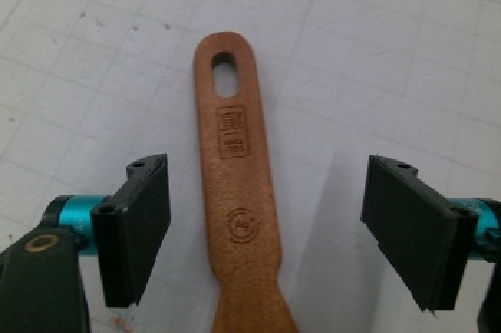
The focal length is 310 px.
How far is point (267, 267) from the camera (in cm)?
10.4
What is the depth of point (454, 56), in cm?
13.1
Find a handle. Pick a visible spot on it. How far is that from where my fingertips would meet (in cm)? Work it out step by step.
Where the fingertips would meet: pixel (263, 181), depth ≈ 11.4 cm
Handle: pixel (244, 243), depth ≈ 10.6 cm
Ahead = object depth - fingertip depth = 10.6 - 11.4 = -0.8 cm
Right of the fingertips ≈ -0.7 cm
Down from the fingertips ≈ 2.1 cm
Total distance = √(ahead² + right² + down²) = √((-0.8)² + (-0.7)² + 2.1²) = 2.4 cm
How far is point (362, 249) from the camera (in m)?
0.11
